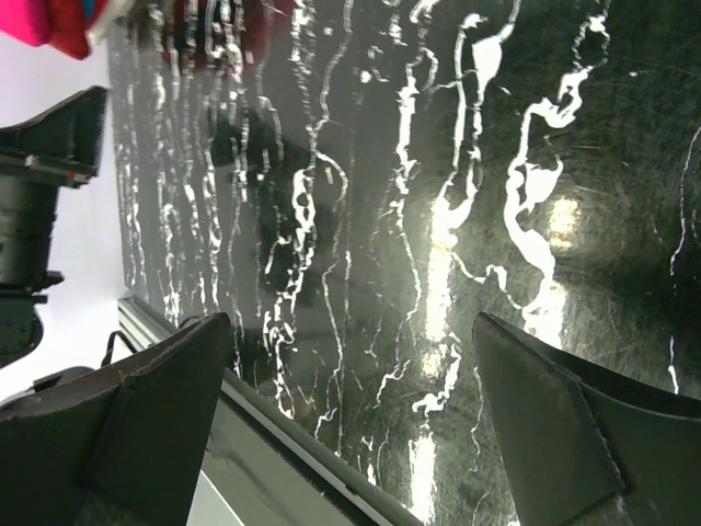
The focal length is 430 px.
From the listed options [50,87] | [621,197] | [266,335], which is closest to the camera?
[621,197]

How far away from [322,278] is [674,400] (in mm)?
240

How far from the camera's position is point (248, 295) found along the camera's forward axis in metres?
0.39

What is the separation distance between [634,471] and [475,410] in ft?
0.52

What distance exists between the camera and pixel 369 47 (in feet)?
0.80

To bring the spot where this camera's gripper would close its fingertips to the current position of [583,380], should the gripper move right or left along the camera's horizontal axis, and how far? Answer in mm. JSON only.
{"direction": "right", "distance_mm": 49}

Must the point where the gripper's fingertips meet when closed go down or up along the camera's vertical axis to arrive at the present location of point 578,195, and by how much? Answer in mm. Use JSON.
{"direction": "up", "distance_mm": 48}

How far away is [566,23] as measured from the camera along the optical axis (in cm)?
16.3

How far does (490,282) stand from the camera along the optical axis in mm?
201

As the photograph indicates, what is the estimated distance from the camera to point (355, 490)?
0.31m

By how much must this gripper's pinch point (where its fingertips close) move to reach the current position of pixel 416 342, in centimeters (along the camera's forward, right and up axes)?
(9.1, 3.6, -2.2)

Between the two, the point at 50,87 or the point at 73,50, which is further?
the point at 50,87

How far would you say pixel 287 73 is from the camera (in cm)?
30.5

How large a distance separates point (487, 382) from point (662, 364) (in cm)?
6.9

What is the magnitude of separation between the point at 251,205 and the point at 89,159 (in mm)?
180

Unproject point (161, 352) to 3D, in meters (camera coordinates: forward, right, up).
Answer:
(0.106, -0.048, -0.021)

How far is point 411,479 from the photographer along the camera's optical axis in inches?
10.08

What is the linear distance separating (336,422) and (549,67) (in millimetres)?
253

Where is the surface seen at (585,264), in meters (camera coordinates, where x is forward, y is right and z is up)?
(0.168, 0.091, 0.001)

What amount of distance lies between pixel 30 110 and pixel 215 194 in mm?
444

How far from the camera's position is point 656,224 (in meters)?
0.15

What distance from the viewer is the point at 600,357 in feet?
0.55

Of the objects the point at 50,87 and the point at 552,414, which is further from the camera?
the point at 50,87

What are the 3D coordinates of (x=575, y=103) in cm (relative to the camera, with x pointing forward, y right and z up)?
(16.4, 8.5, 6.3)

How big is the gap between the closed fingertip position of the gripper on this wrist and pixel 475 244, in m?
0.09

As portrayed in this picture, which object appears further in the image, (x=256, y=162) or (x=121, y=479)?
(x=256, y=162)

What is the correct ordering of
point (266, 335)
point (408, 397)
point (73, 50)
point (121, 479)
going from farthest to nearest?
1. point (73, 50)
2. point (266, 335)
3. point (408, 397)
4. point (121, 479)
